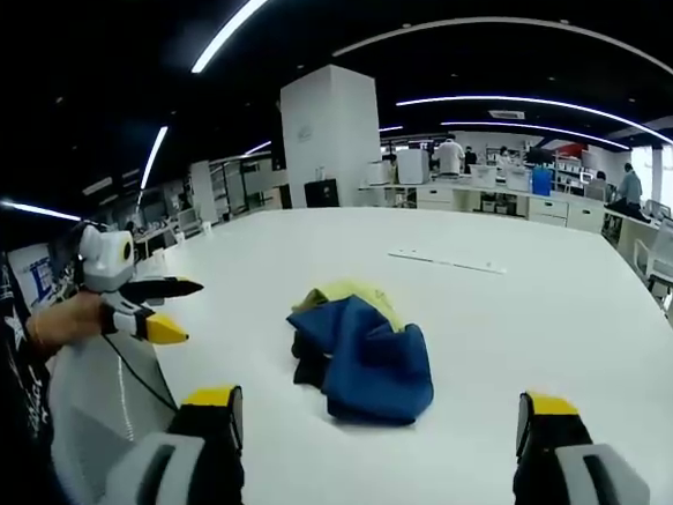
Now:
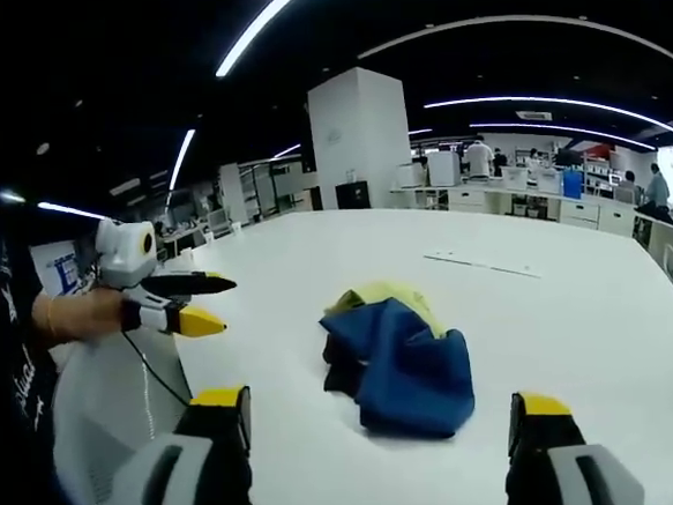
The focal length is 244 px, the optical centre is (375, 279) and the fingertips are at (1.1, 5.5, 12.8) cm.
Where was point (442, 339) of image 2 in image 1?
[401, 333]
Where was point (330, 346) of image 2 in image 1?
[298, 341]
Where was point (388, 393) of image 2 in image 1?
[352, 384]
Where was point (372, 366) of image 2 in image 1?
[335, 359]
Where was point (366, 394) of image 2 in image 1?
[331, 385]
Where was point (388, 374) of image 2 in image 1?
[351, 366]
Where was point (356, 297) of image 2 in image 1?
[320, 295]
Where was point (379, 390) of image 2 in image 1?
[343, 381]
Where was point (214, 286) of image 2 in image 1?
[183, 289]
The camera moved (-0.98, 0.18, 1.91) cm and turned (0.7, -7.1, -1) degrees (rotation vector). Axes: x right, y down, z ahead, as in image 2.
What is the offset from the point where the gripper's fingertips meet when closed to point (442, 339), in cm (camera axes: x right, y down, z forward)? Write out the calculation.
Same point in image 1: (401, 333)
Lens distortion: too large to triangulate
Depth by eye ≈ 23.8 cm
Right of the camera ≈ 6.9 cm
Down from the camera ≈ 6.1 cm
Offset = (right, down, depth) − fingertips = (6.9, 6.1, 23.8) − (1.1, 5.5, 12.8) = (5.8, 0.6, 11.0) cm
Would closing now pinch that exact spot? no
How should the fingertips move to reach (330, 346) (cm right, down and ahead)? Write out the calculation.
Same point in image 1: (298, 341)
Lens distortion: small
Without the rotation = (298, 341) rotated by (-0.7, 7.1, 1) degrees = (329, 341)
Parallax in y = 341 − 346 = -5 px, too small to triangulate
Depth by eye ≈ 29.4 cm
Right of the camera ≈ -5.6 cm
Down from the camera ≈ 8.3 cm
Offset = (right, down, depth) − fingertips = (-5.6, 8.3, 29.4) − (1.1, 5.5, 12.8) = (-6.7, 2.8, 16.6) cm
Would closing now pinch that exact spot? no
